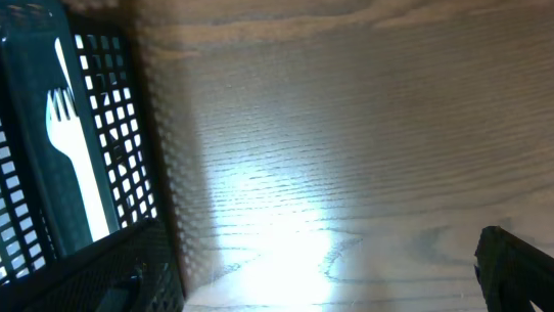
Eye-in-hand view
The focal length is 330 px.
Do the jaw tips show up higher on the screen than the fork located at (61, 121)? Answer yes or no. No.
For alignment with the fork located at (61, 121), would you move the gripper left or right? Left, I think.
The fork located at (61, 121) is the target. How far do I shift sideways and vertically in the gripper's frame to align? It's 20.5 centimetres to the left and 3.3 centimetres down in the gripper's frame.
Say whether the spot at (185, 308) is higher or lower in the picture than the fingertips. In the picture, the spot at (185, 308) appears lower than the fingertips.
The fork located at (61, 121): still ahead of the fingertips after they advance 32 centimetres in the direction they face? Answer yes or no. No.
